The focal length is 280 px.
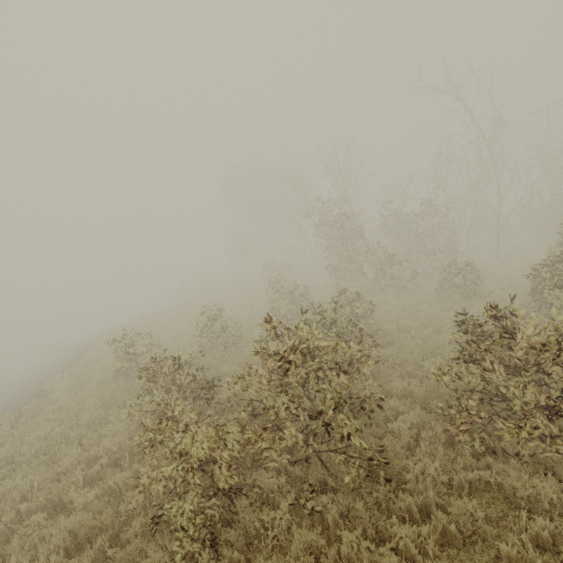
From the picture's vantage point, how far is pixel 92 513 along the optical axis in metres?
5.21

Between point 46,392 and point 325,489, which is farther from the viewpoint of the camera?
point 46,392

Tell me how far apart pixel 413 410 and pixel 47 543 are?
24.8 feet

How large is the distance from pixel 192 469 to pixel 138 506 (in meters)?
2.56

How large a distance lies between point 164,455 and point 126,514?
4.67ft

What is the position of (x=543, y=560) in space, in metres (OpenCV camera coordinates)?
(3.32, 3.54, 3.57)

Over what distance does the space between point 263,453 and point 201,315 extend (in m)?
8.51

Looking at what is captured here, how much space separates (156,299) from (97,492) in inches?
1114

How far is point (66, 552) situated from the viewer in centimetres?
479

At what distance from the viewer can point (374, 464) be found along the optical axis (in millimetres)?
4680

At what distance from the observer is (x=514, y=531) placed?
411 centimetres

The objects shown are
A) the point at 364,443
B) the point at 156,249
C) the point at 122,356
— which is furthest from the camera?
the point at 156,249

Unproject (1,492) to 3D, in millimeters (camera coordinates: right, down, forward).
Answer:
(-5984, 4499, 6012)

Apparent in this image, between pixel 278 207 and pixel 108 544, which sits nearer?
pixel 108 544

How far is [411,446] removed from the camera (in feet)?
19.1

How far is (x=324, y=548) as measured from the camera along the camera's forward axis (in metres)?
4.31

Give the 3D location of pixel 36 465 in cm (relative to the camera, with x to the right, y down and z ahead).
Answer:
(-605, 455, 695)

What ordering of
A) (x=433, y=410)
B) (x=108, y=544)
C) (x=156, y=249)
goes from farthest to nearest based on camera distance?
1. (x=156, y=249)
2. (x=433, y=410)
3. (x=108, y=544)

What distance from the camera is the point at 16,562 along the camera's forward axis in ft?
14.9

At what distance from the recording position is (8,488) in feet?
20.2

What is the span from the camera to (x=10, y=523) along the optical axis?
552 cm

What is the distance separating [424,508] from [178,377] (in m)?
5.49

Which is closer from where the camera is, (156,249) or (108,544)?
(108,544)
